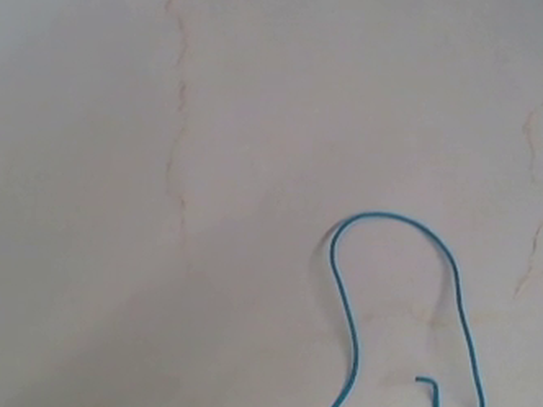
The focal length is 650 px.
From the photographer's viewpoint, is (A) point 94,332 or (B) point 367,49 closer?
(A) point 94,332

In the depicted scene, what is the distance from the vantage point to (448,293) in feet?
0.875

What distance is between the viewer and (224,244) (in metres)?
0.281

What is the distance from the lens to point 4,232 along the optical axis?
11.31 inches

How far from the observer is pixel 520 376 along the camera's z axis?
0.820ft

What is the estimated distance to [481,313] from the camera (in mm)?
263

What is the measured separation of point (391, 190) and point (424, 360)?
77 mm

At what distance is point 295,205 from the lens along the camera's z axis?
288 millimetres

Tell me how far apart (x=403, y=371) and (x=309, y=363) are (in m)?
0.037

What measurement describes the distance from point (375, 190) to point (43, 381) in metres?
0.163

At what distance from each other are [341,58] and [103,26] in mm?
126

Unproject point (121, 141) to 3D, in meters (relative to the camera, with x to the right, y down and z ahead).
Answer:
(-0.071, -0.029, 0.307)

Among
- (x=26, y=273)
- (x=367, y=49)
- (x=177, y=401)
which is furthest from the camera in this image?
(x=367, y=49)

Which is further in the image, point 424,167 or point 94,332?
point 424,167

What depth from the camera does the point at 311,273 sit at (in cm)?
27.3

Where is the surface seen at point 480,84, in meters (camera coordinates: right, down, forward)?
(0.101, -0.057, 0.315)

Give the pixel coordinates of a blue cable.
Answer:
[355, 360]

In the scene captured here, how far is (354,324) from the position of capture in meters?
0.262
